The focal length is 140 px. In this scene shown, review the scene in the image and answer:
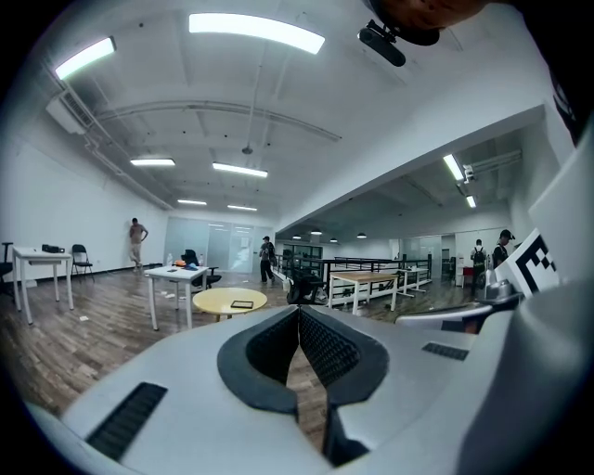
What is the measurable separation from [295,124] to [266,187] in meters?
3.518

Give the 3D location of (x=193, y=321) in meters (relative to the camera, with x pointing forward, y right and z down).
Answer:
(1.615, -1.566, 1.252)

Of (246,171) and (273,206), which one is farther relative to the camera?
(273,206)

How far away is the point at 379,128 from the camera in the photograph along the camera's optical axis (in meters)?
1.569

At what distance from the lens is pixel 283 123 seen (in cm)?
216.5

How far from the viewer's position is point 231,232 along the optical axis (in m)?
5.822

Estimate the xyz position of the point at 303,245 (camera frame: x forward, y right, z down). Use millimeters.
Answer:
(6842, 202, 387)

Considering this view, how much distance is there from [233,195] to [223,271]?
11.309 ft

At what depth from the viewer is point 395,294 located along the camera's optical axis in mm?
2479

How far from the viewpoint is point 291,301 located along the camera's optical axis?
6.237 feet

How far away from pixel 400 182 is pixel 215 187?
7063mm

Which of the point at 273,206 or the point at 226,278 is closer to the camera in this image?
the point at 226,278

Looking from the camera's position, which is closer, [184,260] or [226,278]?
[184,260]

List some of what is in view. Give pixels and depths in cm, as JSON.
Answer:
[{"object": "yellow table", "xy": [229, 300], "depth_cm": 100.2}]

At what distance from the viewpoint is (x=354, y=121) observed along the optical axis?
6.722 ft

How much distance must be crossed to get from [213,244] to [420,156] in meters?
6.763

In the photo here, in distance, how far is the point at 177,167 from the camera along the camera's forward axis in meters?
3.615

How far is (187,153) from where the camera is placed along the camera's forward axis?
3.046 metres
